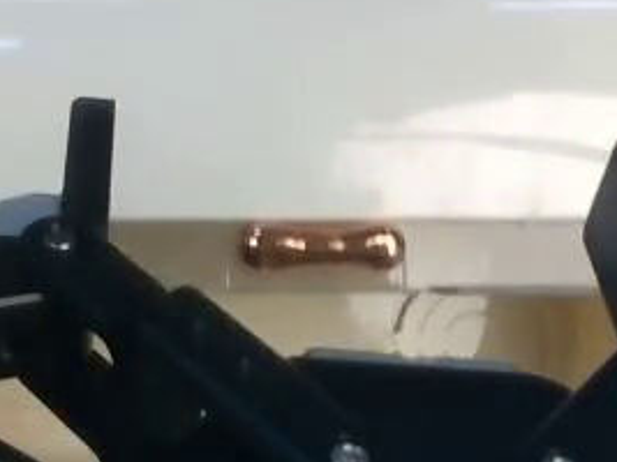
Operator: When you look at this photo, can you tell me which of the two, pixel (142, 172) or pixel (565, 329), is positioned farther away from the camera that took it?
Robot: Pixel (565, 329), it's more distant.
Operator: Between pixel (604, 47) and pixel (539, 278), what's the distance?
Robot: About 66 mm, straight-line.
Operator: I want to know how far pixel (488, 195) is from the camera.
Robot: Roughly 380 mm.
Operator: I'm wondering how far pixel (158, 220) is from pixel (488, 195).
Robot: Around 87 mm.
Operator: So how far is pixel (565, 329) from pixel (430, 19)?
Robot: About 272 mm apart.
